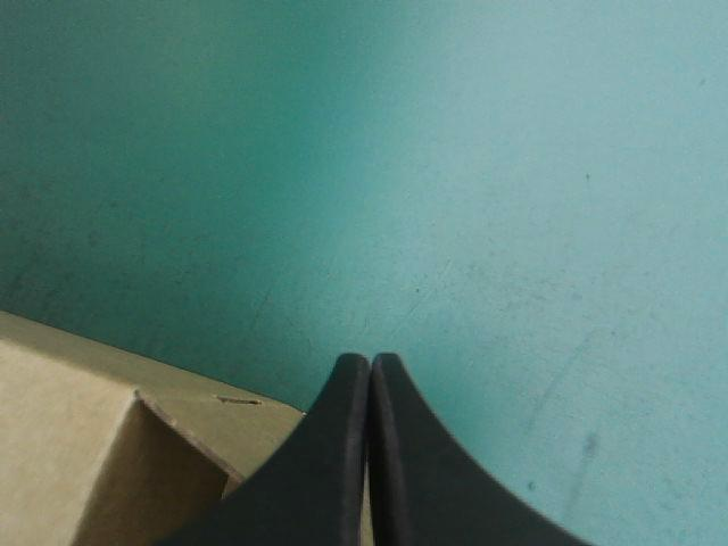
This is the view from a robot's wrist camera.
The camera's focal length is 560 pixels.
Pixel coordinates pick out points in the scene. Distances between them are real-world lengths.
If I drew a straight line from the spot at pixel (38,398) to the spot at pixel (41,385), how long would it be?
0.4 centimetres.
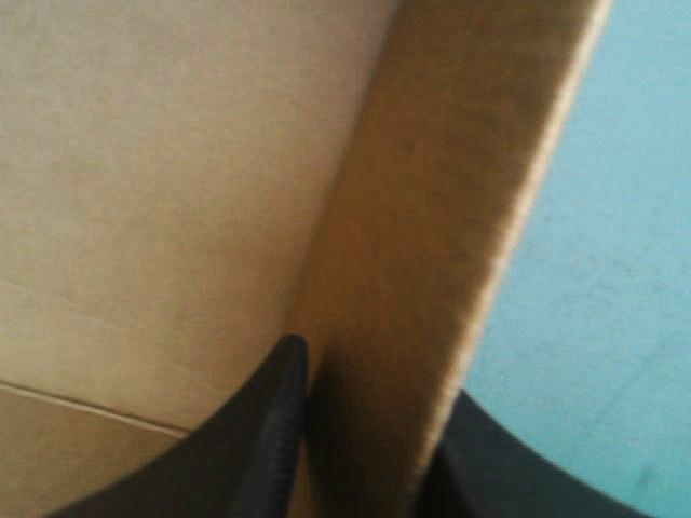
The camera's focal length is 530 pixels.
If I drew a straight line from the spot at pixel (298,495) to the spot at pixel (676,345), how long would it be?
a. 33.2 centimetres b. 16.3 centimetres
b
